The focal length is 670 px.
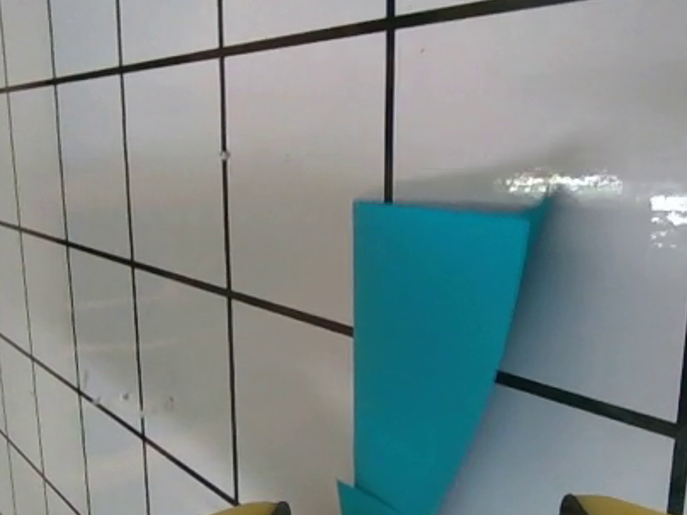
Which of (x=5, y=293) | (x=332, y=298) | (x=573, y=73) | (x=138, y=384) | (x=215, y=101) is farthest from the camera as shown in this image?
(x=5, y=293)

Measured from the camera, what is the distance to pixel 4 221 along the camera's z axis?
554 millimetres

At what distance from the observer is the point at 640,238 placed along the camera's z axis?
0.150 metres

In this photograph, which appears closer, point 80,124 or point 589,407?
point 589,407

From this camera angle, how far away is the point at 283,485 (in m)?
0.281

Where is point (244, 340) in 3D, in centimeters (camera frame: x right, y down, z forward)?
(-4.2, 3.6, 29.1)

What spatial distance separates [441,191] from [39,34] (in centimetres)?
34.9

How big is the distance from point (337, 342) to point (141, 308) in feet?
0.545

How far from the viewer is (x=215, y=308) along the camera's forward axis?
1.010 ft

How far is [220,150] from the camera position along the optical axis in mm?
290

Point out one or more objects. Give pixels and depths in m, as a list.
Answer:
- paper (437,332): 0.201 m

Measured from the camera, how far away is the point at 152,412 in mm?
376

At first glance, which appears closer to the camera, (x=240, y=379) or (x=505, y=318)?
(x=505, y=318)

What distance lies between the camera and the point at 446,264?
0.635 ft

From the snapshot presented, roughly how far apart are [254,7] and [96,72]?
158 millimetres

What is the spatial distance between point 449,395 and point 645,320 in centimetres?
6.8

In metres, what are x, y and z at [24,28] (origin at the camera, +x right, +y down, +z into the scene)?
(-0.206, -0.149, 0.464)

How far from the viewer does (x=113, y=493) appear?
0.437 meters
